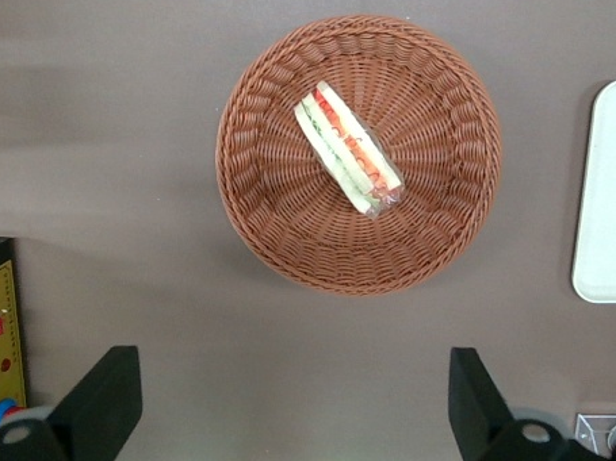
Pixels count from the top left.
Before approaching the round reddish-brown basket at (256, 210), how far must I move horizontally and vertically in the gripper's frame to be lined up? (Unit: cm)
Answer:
Left: 7 centimetres / down: 4 centimetres.
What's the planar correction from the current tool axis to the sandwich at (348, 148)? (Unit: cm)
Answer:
Right: 2 centimetres / up: 3 centimetres.
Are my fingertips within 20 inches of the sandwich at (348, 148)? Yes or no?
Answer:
Yes.
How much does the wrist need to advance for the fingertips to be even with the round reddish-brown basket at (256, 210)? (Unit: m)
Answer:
0.41 metres.
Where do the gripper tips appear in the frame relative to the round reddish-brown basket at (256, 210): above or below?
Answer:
Below.
